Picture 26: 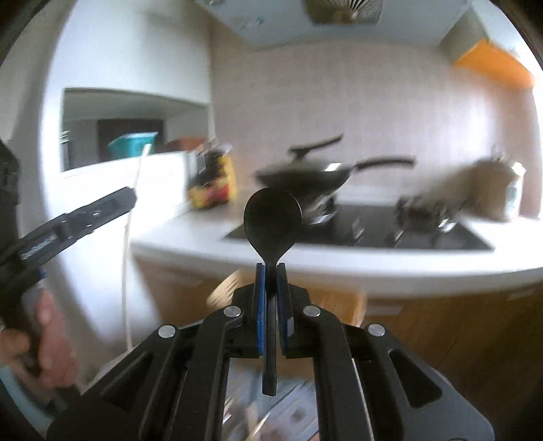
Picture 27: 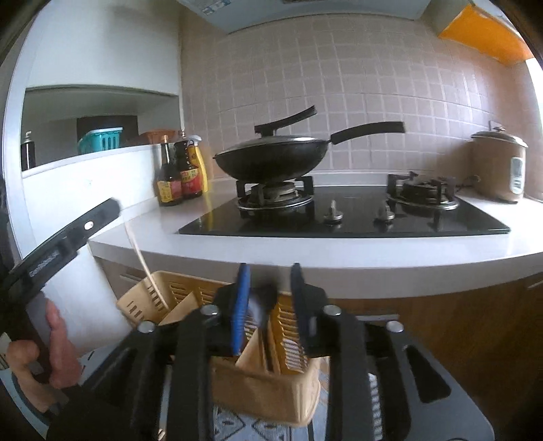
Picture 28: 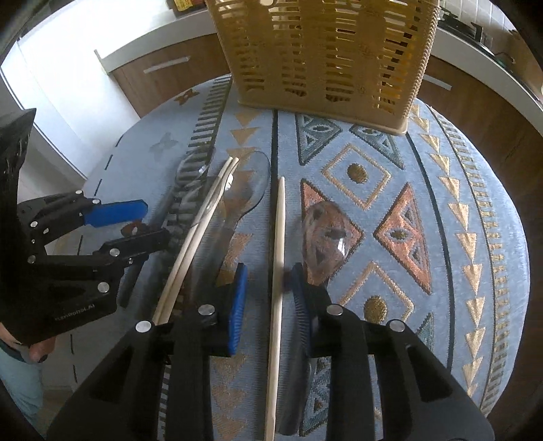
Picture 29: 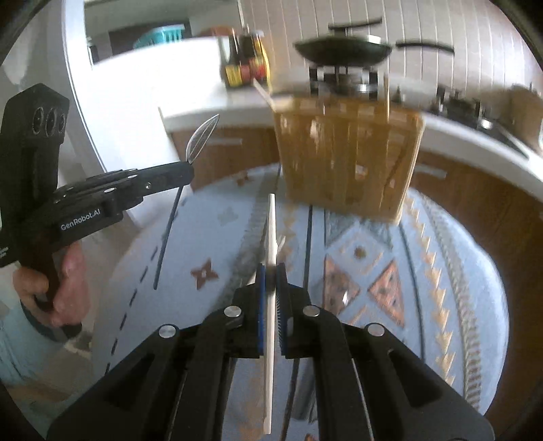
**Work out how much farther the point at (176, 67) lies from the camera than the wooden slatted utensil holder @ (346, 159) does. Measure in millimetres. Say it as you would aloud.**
Two hundred seventy-eight millimetres.

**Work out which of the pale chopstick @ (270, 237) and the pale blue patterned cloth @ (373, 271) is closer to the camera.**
The pale chopstick.

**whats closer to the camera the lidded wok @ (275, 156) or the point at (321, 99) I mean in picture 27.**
The lidded wok @ (275, 156).

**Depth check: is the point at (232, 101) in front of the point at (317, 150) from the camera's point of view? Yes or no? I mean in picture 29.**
No.

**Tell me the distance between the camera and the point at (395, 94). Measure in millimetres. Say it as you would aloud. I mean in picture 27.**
Five hundred eighty-four millimetres.

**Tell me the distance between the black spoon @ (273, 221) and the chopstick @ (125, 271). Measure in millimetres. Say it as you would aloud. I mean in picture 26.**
Six hundred fifty-four millimetres.

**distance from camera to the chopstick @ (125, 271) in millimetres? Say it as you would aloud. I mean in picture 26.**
Five hundred forty-seven millimetres.

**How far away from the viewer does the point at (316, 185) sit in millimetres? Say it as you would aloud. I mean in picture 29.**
Two hundred eighty-five millimetres.

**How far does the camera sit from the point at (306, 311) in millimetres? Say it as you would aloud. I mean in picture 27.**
Seventy-nine millimetres.

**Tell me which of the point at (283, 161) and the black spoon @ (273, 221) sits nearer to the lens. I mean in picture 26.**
The black spoon @ (273, 221).

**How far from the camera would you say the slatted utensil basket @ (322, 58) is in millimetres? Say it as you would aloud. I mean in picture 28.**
One hundred twenty-five millimetres.

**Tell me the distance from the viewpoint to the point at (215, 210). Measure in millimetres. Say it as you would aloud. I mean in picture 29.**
Three hundred forty-two millimetres.

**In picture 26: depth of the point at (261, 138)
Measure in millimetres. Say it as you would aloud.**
Nine hundred twelve millimetres.

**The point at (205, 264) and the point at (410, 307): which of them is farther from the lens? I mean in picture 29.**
The point at (205, 264).

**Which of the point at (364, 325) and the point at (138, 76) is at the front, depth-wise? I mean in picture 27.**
The point at (364, 325).

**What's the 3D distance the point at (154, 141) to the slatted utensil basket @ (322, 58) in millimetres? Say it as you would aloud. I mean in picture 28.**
Two hundred two millimetres.

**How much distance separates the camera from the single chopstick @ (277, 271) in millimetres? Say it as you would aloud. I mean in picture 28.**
One hundred thirty-one millimetres.

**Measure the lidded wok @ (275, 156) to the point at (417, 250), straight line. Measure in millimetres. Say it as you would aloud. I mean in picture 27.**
Three hundred twenty-four millimetres.

